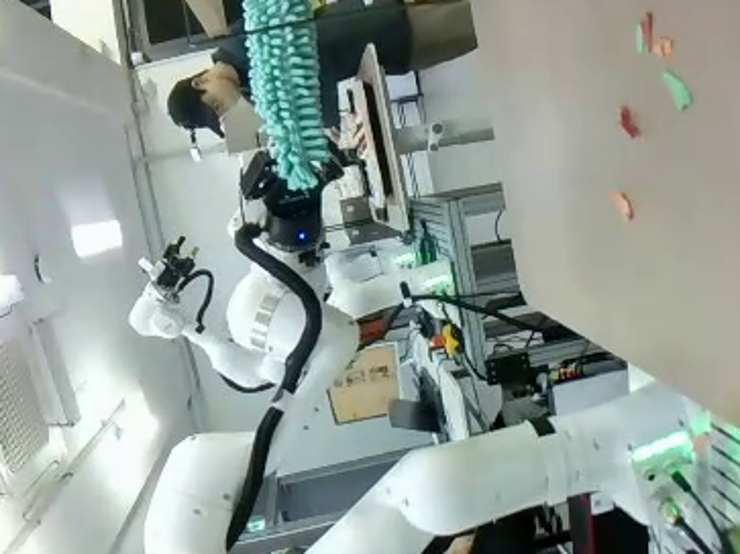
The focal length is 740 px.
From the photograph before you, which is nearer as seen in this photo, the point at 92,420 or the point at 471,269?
the point at 471,269

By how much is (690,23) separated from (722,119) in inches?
2.96

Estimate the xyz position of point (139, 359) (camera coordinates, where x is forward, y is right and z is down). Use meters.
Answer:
(5.384, -1.737, 0.594)

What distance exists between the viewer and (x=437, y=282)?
2.628 meters

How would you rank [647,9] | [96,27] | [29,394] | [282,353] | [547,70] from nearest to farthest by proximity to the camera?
[647,9] < [547,70] < [282,353] < [29,394] < [96,27]

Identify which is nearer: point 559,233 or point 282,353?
point 559,233

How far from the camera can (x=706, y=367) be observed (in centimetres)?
55.4

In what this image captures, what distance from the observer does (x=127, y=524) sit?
4.005 m

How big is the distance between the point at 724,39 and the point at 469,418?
7.826 feet

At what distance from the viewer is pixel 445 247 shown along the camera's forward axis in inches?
102.02

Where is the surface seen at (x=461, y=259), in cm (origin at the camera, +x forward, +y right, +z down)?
(249.2, 30.8, -6.1)

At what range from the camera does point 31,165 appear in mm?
4022

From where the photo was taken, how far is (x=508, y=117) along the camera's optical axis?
0.973 metres

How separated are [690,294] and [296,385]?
54.5 cm

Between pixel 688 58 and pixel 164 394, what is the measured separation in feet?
18.766

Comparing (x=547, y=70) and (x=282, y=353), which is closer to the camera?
(x=547, y=70)

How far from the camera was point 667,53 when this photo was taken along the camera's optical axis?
1.709 feet

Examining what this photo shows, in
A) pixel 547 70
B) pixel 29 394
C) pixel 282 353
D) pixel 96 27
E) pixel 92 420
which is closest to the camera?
pixel 547 70

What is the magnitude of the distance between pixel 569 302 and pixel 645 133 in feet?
1.037

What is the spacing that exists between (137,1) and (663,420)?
7.109m

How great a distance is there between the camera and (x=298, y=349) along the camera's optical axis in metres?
0.942

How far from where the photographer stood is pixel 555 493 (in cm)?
84.6

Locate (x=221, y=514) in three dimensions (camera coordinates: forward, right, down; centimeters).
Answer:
(90.9, -19.5, 30.2)
